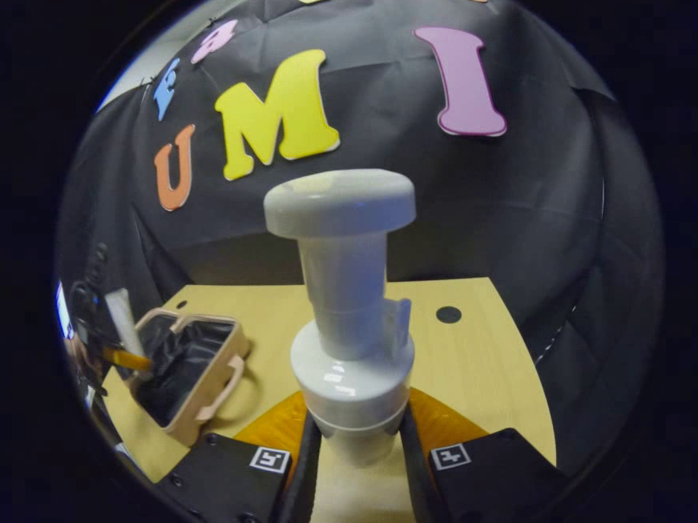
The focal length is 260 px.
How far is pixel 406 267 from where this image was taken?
2.198 ft

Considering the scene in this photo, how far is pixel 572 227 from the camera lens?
1.654ft

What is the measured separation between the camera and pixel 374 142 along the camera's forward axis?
52.6cm

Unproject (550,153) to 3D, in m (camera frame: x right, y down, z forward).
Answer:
(0.464, -0.311, 0.435)

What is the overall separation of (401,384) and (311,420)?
2.16 inches

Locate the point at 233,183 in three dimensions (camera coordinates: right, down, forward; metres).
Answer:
(-0.317, -0.252, 0.653)

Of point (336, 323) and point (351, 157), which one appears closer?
point (336, 323)

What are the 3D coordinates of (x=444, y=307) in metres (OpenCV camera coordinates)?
(0.212, 0.112, 0.546)

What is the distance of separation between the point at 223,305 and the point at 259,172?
44.7cm

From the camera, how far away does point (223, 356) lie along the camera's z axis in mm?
425

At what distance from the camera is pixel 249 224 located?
2.320 feet

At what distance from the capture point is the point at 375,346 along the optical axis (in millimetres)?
84

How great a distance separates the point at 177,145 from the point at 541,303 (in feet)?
4.127

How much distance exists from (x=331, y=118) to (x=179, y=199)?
0.571m

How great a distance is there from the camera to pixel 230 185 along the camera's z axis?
2.160 ft

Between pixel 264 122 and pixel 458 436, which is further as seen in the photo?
pixel 264 122

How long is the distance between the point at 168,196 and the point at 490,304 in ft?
3.385

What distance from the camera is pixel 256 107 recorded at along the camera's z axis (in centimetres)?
53.0

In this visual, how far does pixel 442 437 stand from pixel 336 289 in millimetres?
85

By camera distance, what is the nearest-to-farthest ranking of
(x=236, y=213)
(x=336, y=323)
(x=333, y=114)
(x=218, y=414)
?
1. (x=336, y=323)
2. (x=218, y=414)
3. (x=333, y=114)
4. (x=236, y=213)

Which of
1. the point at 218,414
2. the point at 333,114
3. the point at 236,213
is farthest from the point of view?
the point at 236,213

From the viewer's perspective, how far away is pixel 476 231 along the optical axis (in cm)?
57.8
